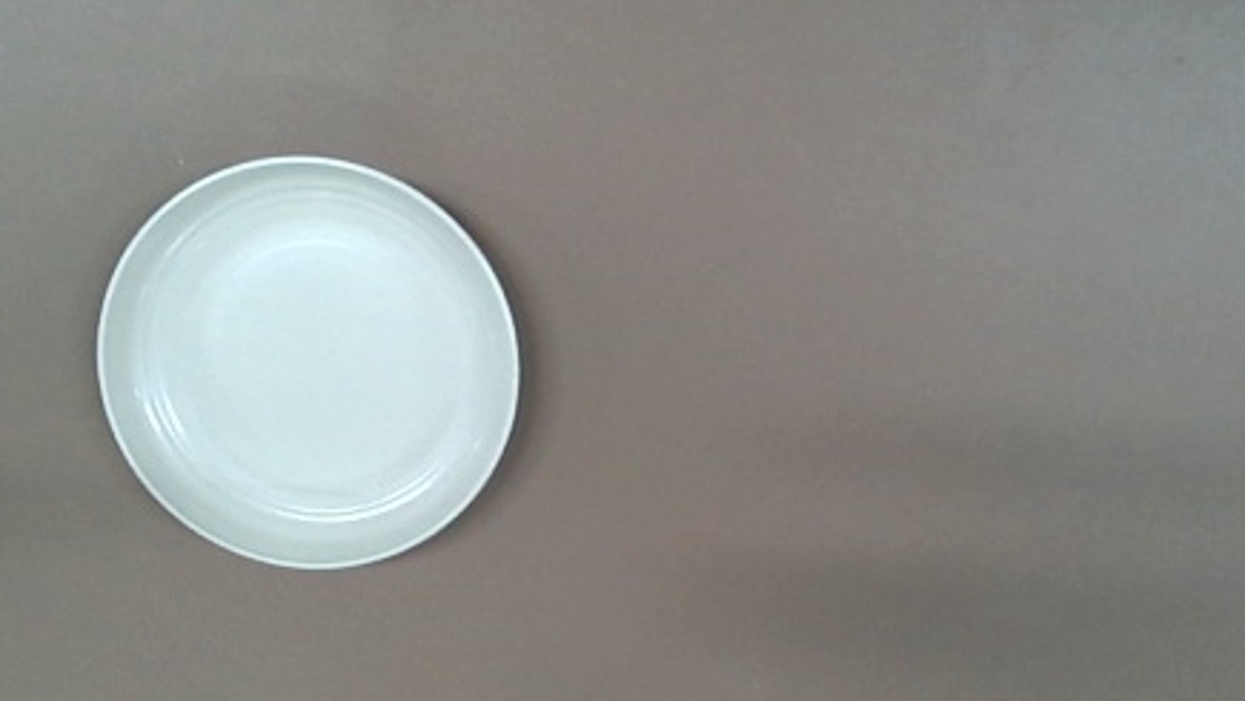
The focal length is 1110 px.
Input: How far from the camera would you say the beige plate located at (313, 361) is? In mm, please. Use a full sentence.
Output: The camera sees the beige plate located at (313, 361) at a depth of 541 millimetres.
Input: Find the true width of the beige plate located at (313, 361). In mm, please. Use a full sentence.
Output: The beige plate located at (313, 361) is roughly 200 millimetres across.
